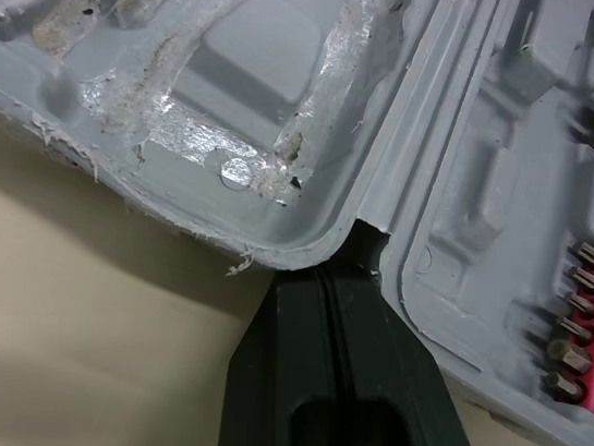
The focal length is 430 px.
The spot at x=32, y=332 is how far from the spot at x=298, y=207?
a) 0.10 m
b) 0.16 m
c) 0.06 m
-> c) 0.06 m
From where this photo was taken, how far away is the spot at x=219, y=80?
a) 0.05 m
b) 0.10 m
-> b) 0.10 m
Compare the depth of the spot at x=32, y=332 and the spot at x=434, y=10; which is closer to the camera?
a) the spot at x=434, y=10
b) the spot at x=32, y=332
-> b) the spot at x=32, y=332
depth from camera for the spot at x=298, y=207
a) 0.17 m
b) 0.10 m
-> b) 0.10 m
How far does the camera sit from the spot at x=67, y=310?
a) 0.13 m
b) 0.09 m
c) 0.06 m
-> b) 0.09 m
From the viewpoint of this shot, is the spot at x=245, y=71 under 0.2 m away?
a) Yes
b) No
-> a) Yes
